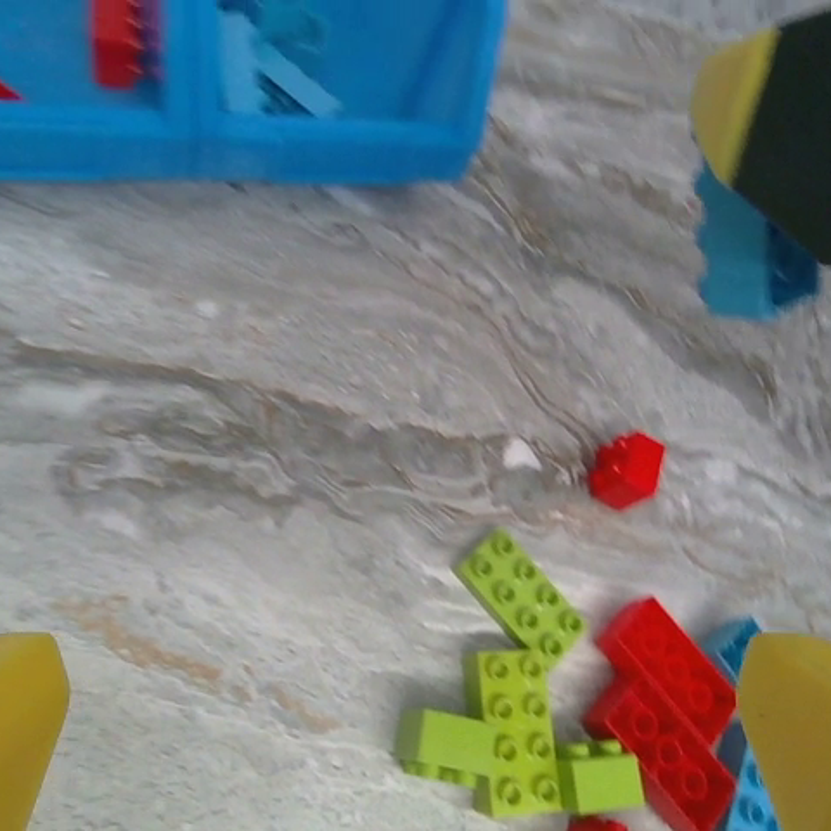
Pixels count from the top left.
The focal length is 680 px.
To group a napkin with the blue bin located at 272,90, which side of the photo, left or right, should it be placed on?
Left.
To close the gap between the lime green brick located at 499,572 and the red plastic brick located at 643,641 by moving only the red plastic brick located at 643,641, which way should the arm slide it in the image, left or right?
Left.
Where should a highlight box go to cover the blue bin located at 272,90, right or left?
Left.
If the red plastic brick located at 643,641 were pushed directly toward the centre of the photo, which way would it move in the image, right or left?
Left.
